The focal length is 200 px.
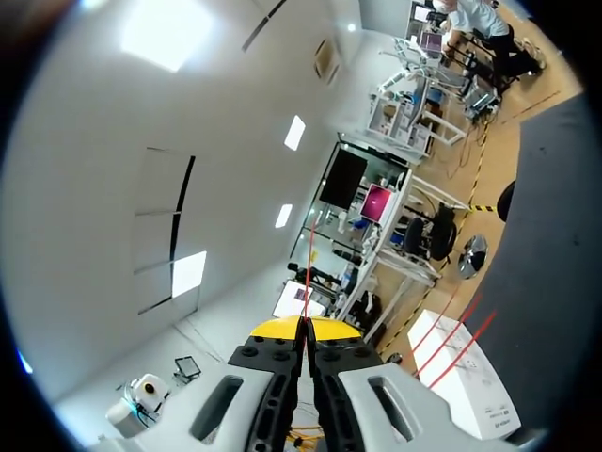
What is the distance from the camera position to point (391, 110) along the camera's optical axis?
11.395 ft

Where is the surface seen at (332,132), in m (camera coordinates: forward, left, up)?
(4.919, -0.724, 2.663)

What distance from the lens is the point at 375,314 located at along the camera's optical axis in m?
2.842

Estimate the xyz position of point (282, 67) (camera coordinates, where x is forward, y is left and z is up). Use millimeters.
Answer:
(2016, 316, 2212)

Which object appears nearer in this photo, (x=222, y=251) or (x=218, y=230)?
(x=218, y=230)

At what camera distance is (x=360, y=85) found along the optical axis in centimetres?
369.6

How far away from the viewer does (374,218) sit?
76.93 inches

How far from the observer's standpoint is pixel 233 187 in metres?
2.533

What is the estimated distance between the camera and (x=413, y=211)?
203.8 centimetres

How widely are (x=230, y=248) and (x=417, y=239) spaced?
9.130ft

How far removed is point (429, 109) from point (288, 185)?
363.7 centimetres

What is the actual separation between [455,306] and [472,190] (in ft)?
3.787

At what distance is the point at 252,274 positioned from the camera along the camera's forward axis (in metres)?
4.695

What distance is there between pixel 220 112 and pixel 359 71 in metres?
3.986

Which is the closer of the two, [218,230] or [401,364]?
[401,364]

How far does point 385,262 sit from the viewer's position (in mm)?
1718

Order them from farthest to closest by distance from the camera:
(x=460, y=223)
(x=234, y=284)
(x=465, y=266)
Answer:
(x=234, y=284) → (x=460, y=223) → (x=465, y=266)

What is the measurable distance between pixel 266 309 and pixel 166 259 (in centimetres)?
234.3

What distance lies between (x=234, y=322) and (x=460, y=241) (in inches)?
132.59

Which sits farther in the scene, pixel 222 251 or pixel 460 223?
pixel 222 251

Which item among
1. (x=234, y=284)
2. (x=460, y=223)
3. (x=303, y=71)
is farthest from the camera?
(x=234, y=284)

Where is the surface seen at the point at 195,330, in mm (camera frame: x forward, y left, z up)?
(2371, 1663, -1498)

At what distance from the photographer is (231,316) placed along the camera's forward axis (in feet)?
9.991
